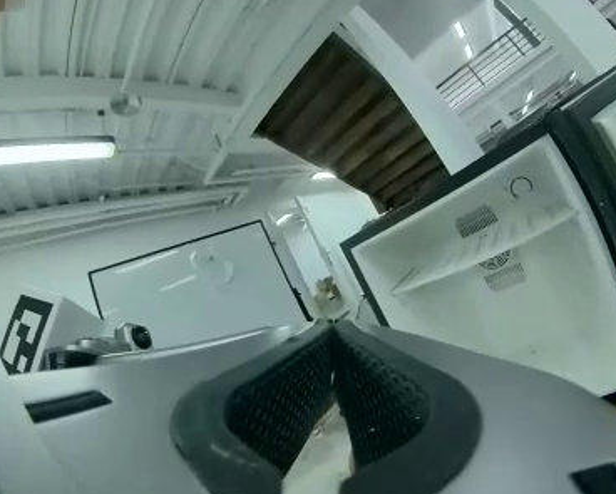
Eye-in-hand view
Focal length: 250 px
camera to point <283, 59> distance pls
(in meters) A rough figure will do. 1.6
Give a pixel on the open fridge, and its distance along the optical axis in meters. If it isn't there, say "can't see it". <528, 270>, 0.4 meters
